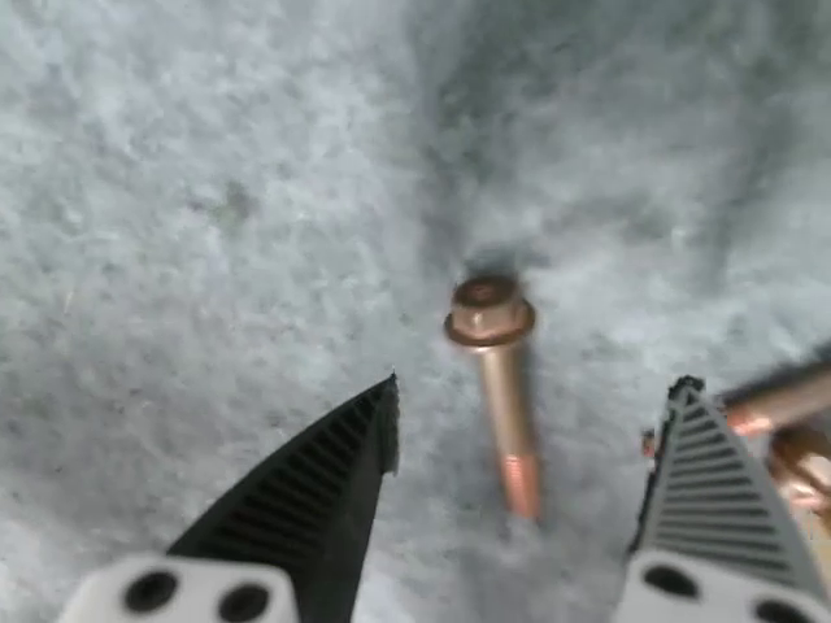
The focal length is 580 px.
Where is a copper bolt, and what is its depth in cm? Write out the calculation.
Pixel: (781, 408)
Opposite edges: (776, 388), (790, 425)
Size in the image = √((790 − 776)² + (425 − 388)²) = 40 px
Real size ≈ 1.0 cm
Depth = focal length × real size ÷ size in the image = 580 × 1.0 ÷ 40 = 14.5 cm
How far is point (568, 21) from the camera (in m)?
0.113
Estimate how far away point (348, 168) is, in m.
0.123
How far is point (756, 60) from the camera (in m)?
0.120
